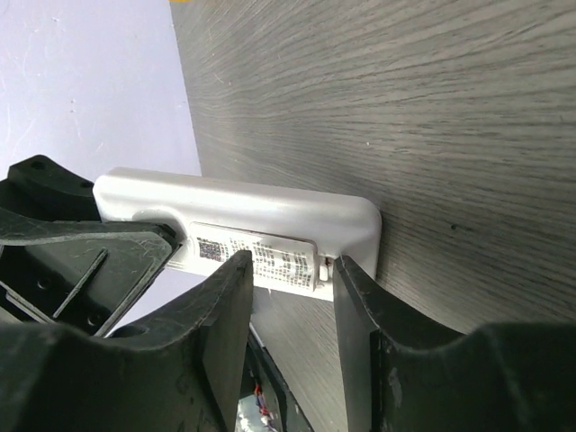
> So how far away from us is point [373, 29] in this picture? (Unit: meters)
0.133 m.
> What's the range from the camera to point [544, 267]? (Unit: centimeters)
9.0 cm.
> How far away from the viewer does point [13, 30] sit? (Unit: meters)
0.567 m.
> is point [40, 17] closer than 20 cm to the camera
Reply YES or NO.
NO.
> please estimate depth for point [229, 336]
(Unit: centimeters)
9.5 cm.
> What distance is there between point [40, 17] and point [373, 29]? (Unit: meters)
0.629 m.
